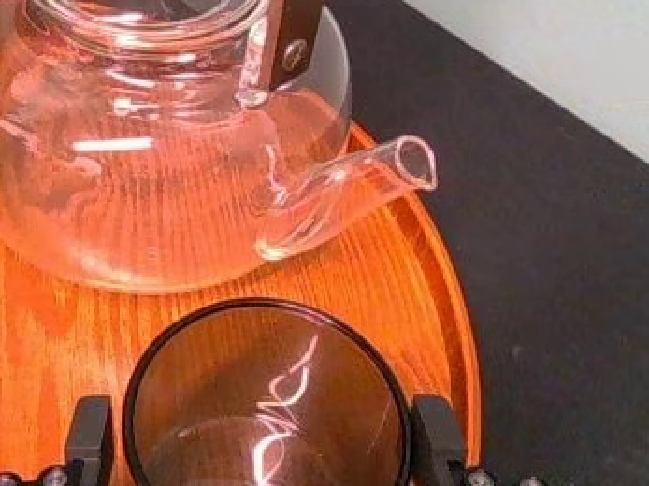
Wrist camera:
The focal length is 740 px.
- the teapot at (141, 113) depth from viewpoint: 20.7 cm
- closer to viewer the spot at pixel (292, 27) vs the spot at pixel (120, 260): the spot at pixel (292, 27)
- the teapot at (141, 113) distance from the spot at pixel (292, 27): 5.1 cm
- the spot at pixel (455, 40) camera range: 40.3 cm
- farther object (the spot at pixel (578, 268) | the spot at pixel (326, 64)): the spot at pixel (578, 268)
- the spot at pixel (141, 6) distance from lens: 20.9 cm
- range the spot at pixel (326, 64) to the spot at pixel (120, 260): 9.2 cm
